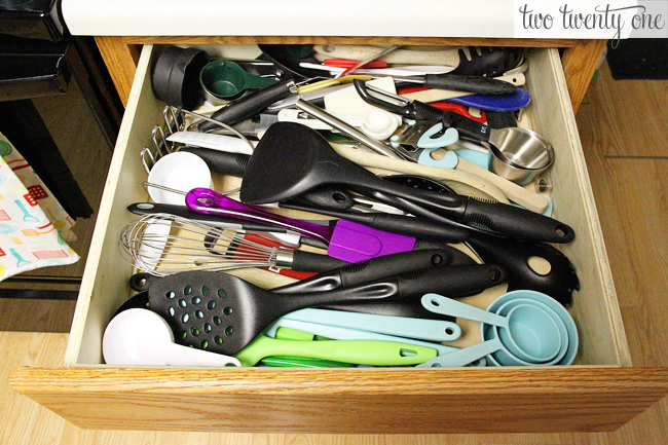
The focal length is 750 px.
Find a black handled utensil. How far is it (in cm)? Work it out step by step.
Position in the image: (351, 279)
Edges: (117, 309), (450, 260)
Size in the image = sqrt((450 - 117)**2 + (309 - 260)**2) = 337 px
Physical size ~ 30.7 cm
Distance from the camera = focal length * physical size / size in the image = 750 * 30.7 / 337 = 68.3 cm
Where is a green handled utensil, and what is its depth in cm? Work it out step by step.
Position in the image: (337, 350)
Edges: (236, 353), (434, 355)
Size in the image = sqrt((434 - 236)**2 + (355 - 353)**2) = 198 px
Physical size ~ 17.2 cm
Distance from the camera = focal length * physical size / size in the image = 750 * 17.2 / 198 = 65.2 cm
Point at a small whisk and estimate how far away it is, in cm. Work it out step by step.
Position in the image: (207, 249)
Edges: (120, 238), (346, 263)
Size in the image = sqrt((346 - 120)**2 + (263 - 238)**2) = 227 px
Physical size ~ 22.2 cm
Distance from the camera = focal length * physical size / size in the image = 750 * 22.2 / 227 = 73.3 cm
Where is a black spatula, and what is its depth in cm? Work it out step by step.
Position in the image: (255, 306)
Edges: (153, 309), (505, 275)
Size in the image = sqrt((505 - 153)**2 + (309 - 275)**2) = 354 px
Physical size ~ 31.9 cm
Distance from the camera = focal length * physical size / size in the image = 750 * 31.9 / 354 = 67.6 cm
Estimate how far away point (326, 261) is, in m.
0.706
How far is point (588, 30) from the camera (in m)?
0.720
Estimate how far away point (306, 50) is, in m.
0.836
